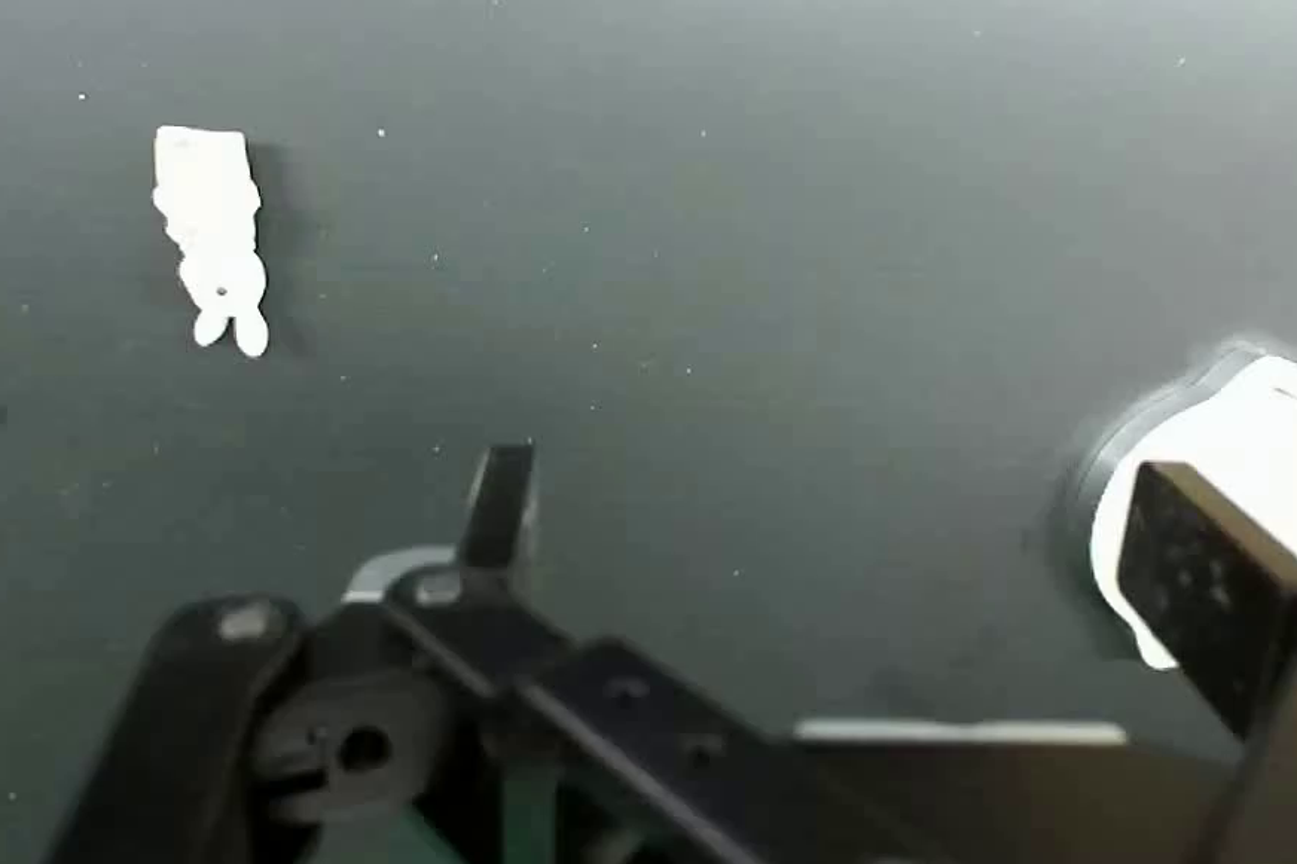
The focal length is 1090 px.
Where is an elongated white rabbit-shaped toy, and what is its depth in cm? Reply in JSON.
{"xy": [211, 231], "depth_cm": 45.4}
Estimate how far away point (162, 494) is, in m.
0.514
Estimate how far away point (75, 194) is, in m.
0.464
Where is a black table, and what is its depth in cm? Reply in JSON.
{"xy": [716, 200], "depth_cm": 51.4}
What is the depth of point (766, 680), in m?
0.610
